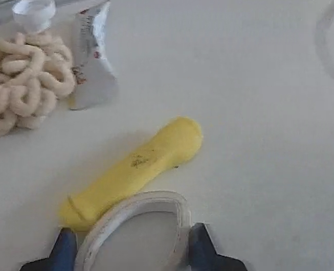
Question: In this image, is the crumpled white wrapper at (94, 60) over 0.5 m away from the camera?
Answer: no

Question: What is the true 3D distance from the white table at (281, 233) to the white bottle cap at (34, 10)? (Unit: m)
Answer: The distance is about 0.216 m.

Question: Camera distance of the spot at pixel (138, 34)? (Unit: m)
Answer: Approximately 0.223 m.

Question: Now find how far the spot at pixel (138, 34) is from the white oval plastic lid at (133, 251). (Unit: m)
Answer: The distance is about 0.157 m.

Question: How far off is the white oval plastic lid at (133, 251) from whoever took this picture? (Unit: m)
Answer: 0.127 m, roughly.

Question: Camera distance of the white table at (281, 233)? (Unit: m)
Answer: The white table at (281, 233) sits about 0.140 m away.

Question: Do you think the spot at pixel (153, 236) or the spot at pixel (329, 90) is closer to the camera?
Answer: The spot at pixel (153, 236) is in front.

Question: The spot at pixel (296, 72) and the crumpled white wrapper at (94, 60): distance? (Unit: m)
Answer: approx 0.142 m

